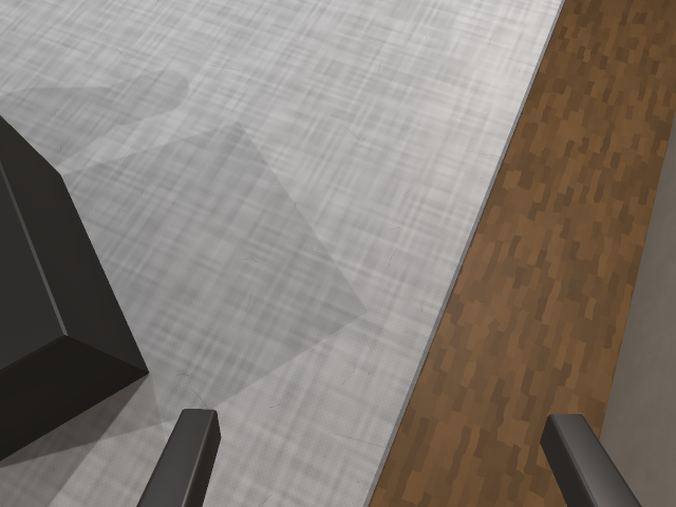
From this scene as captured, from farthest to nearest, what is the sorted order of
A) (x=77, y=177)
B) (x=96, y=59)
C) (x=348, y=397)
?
(x=96, y=59) → (x=77, y=177) → (x=348, y=397)

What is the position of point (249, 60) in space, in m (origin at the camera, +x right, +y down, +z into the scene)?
(-0.054, -0.118, 0.293)

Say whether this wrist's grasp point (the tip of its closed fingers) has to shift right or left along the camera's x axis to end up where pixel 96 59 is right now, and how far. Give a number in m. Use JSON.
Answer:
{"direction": "left", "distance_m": 0.161}

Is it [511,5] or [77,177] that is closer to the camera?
[77,177]

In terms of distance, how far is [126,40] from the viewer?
0.305 meters

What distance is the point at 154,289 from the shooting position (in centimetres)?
23.4

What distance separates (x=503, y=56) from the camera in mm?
286

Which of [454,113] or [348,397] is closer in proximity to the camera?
[348,397]

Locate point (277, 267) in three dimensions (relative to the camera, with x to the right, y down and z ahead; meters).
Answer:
(-0.030, 0.007, 0.236)

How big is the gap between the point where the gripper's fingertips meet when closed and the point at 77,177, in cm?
22.8

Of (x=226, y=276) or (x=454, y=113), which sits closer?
(x=226, y=276)

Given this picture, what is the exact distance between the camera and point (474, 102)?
0.273 metres

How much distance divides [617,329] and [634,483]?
0.961 feet

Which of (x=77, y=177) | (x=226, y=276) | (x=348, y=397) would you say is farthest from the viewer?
(x=77, y=177)

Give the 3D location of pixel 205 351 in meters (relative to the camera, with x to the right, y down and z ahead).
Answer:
(-0.061, 0.045, 0.220)

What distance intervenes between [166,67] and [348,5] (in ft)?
0.400

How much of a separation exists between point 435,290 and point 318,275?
0.187 feet

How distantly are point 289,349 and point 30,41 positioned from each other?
267mm

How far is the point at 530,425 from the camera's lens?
783 mm

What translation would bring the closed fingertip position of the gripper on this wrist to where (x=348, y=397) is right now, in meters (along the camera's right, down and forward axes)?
(-0.006, 0.021, 0.093)

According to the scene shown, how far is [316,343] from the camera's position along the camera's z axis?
0.220m

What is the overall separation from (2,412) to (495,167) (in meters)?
0.244

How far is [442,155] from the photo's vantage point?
0.850 feet

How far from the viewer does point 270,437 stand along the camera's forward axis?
204mm

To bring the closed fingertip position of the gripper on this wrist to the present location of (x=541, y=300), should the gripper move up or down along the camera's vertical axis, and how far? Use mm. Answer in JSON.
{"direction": "down", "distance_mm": 43}

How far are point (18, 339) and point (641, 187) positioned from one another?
1.082 meters

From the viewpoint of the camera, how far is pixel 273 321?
22.5 cm
